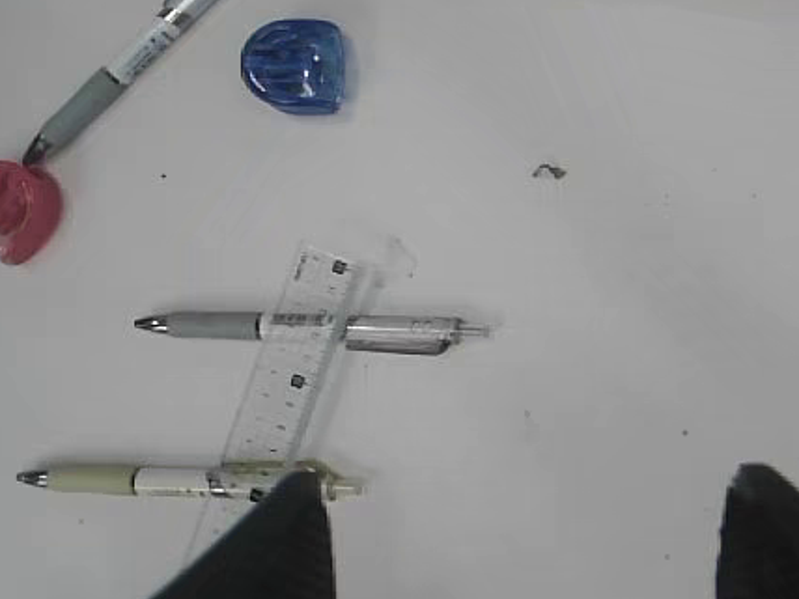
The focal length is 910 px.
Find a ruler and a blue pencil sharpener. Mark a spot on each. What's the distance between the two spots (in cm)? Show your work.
Ruler: at (297, 348), depth ≈ 37.9 cm
Blue pencil sharpener: at (294, 58), depth ≈ 37.6 cm
Offset in the image plane ≈ 11.8 cm
Depth offset = 37.9 − 37.6 = 0.3 cm
Distance = √(offset in the image plane² + depth offset²) = √(11.8² + 0.3²) = 11.8 cm
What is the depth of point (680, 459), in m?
0.372
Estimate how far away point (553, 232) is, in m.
0.380
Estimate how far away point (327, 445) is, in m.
0.389
